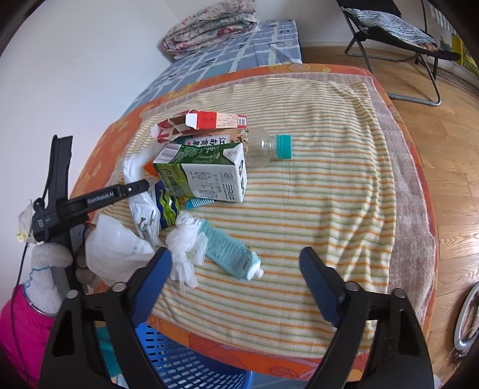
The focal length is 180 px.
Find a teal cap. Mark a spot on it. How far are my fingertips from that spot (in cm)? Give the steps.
Where the fingertips would meet: pixel (237, 249), depth ≈ 12.9 cm
Teal cap: pixel (283, 141), depth ≈ 21.3 cm
Ahead = object depth - fingertip depth = 21.3 - 12.9 = 8.4 cm
Right of the fingertips ≈ 5.8 cm
Down from the fingertips ≈ -10.7 cm
Total distance = sqrt(ahead^2 + right^2 + down^2) = sqrt(8.4^2 + 5.8^2 + (-10.7)^2) = 14.8 cm
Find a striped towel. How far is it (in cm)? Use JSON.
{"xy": [331, 199], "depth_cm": 19.4}
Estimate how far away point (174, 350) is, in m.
0.291
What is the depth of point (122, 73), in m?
0.794
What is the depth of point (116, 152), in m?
0.518
